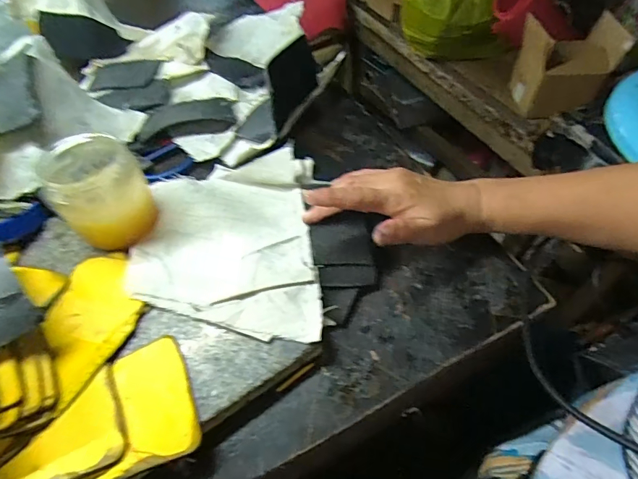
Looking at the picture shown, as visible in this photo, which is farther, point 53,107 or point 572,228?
point 53,107

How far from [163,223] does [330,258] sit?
6.32 inches

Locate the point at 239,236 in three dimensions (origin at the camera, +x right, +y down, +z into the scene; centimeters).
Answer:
(-7.4, -0.3, 38.5)

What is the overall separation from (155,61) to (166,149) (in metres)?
0.15

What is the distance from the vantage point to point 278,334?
321 millimetres

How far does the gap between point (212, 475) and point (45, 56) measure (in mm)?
483

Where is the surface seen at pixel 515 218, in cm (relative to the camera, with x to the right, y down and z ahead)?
(16.9, -1.8, 35.4)

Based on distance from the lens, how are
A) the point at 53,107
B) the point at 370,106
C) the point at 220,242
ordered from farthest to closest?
the point at 370,106
the point at 53,107
the point at 220,242

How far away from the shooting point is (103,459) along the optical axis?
26.9 cm

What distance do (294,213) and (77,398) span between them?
232 millimetres

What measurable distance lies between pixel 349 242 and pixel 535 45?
718mm

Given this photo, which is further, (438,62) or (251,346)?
(438,62)

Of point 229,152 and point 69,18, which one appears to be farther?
point 69,18

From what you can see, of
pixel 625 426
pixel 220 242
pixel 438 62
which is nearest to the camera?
pixel 625 426

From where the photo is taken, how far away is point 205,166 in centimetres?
47.8

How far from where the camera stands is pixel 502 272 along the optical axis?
0.37m

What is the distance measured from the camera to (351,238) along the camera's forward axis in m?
0.38

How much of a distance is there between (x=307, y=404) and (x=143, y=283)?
17.0cm

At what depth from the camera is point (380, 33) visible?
4.018 ft

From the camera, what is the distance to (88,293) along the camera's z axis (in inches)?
13.63

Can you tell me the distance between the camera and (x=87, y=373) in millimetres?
308

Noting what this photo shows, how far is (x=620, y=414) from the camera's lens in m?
0.24

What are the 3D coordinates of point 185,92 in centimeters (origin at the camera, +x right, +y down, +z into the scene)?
(-17.8, -19.6, 55.1)
